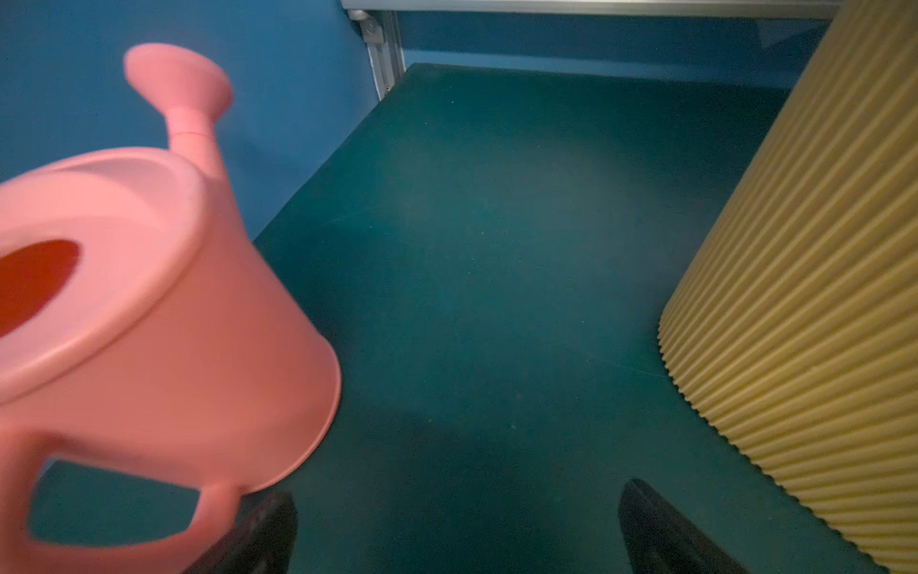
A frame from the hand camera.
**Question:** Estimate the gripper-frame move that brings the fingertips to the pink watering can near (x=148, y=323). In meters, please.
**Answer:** Relative to the gripper's fingertips, the pink watering can near (x=148, y=323) is positioned 0.077 metres to the left, 0.048 metres up and 0.013 metres forward.

